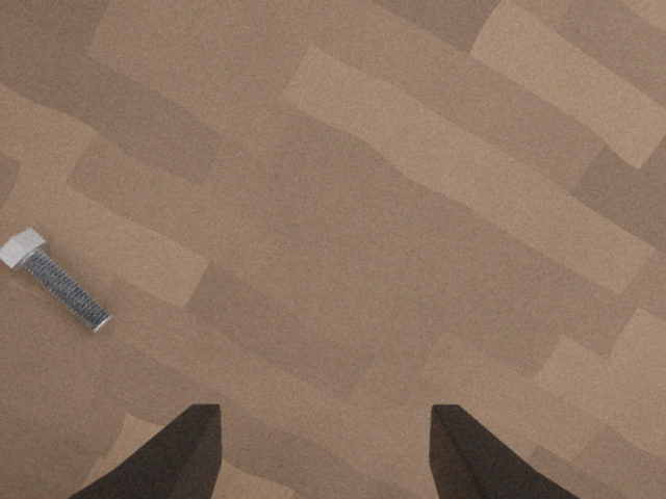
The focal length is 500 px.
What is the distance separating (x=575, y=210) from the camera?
6.54 inches

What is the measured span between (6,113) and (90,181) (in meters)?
0.032

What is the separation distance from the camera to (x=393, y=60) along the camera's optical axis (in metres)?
0.158

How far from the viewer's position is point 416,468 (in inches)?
7.08

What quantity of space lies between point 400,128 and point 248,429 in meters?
0.116

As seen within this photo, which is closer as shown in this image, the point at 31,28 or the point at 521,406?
the point at 31,28

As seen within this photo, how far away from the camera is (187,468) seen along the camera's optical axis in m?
0.087

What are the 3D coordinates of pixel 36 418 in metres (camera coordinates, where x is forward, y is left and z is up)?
(0.175, 0.103, -0.059)

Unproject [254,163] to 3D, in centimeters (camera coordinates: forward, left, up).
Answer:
(16.2, 2.5, 2.8)

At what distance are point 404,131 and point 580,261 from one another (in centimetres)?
7.4

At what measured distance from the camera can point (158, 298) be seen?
0.169 meters

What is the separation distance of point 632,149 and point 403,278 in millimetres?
85

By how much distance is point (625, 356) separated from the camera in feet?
0.571

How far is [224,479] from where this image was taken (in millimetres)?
180

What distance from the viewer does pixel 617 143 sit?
0.534 feet
